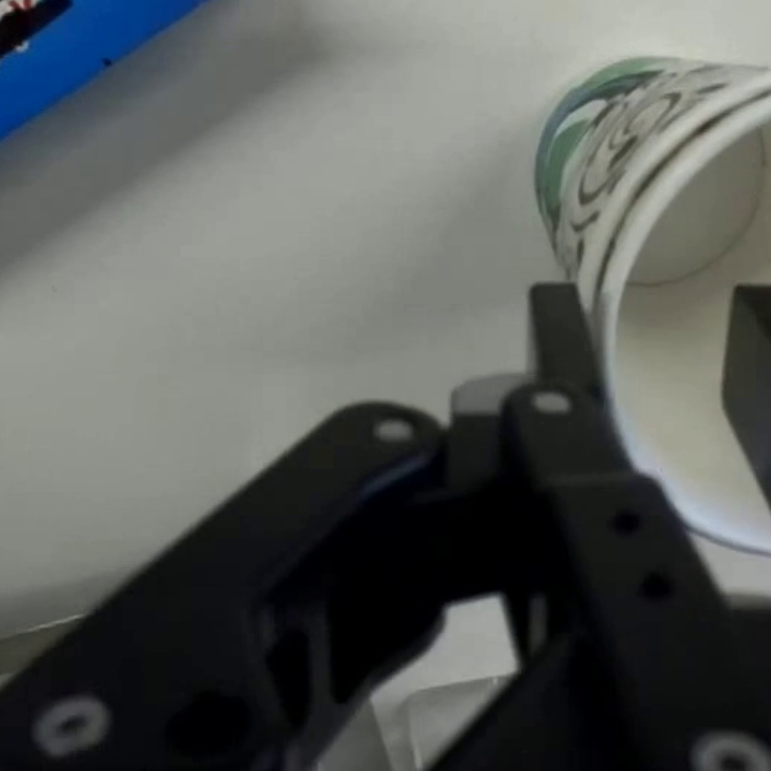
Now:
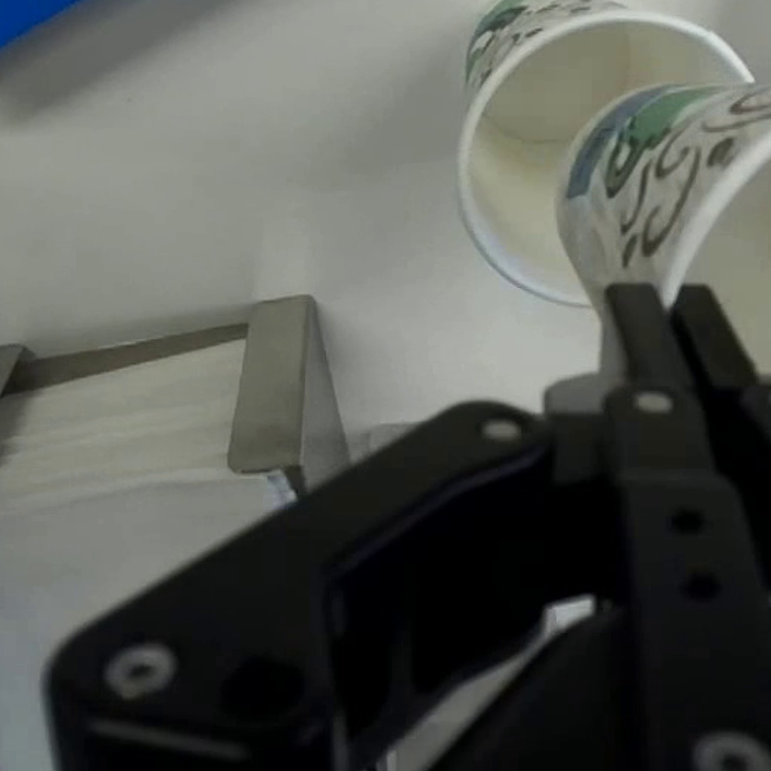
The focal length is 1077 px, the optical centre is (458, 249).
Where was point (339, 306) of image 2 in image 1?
hidden
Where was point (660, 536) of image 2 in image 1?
on the gripper
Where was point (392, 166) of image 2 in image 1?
[416, 345]
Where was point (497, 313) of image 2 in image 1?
hidden
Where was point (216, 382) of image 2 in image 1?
hidden
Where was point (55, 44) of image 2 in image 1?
out of view
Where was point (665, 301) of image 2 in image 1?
on the gripper
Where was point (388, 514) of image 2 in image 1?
on the gripper
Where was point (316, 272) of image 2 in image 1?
hidden
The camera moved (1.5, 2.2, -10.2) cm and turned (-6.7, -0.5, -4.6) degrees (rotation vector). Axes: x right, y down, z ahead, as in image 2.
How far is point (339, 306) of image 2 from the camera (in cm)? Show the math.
In image 1: hidden, so can't triangulate
Depth: about 43.6 cm
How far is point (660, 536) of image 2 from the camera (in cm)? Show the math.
In image 1: it moves with the camera, so can't triangulate
Depth: about 9.5 cm
